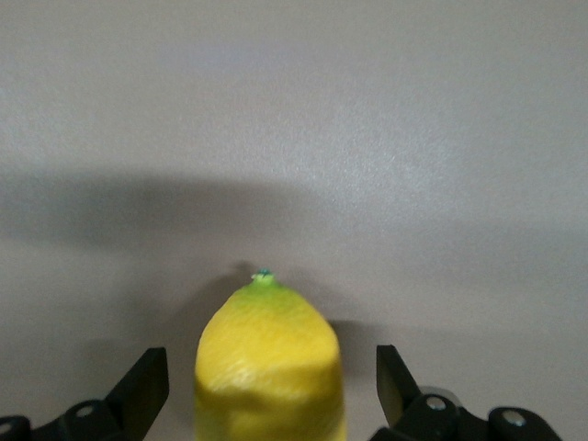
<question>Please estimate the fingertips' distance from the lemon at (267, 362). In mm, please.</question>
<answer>~52 mm</answer>
